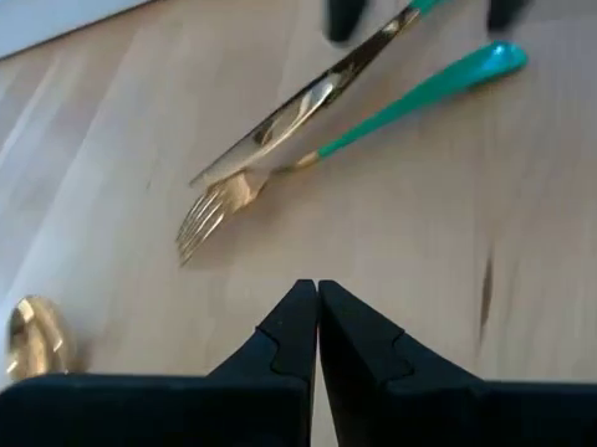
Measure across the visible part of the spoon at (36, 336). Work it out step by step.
Physical span ~ 2.8 cm
Edges: (8, 341), (70, 331)
Span in pixels = sqrt((70 - 8)**2 + (341 - 331)**2) = 63 px
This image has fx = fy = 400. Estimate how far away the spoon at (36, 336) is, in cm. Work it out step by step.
Depth = focal length * physical span / span in pixels = 400 * 2.8 / 63 = 17.8 cm
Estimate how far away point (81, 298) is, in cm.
20.8
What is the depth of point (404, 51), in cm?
19.7
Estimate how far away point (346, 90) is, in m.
0.183
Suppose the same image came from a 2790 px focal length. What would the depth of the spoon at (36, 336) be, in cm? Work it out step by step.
Depth = focal length * physical span / span in pixels = 2790 * 2.8 / 63 = 124.0 cm
